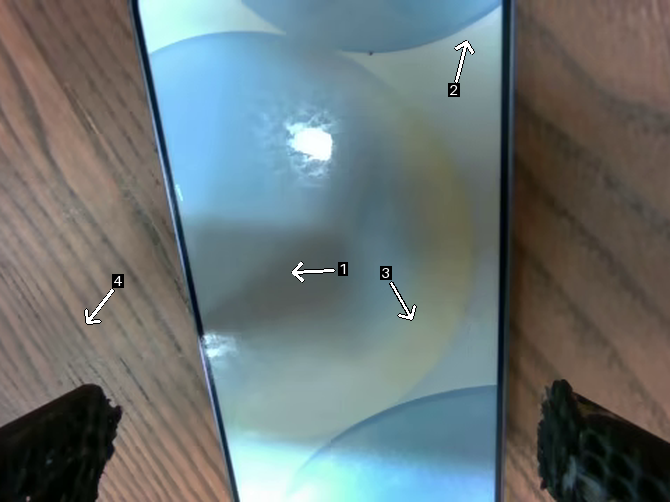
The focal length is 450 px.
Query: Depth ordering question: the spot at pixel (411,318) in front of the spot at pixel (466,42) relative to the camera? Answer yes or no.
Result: No.
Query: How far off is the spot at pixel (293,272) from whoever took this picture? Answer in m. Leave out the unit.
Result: 0.113
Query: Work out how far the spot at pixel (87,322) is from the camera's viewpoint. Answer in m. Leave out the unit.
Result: 0.128
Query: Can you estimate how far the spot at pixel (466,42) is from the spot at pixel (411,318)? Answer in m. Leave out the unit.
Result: 0.065
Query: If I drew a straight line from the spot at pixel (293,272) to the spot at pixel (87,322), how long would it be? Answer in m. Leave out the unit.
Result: 0.064
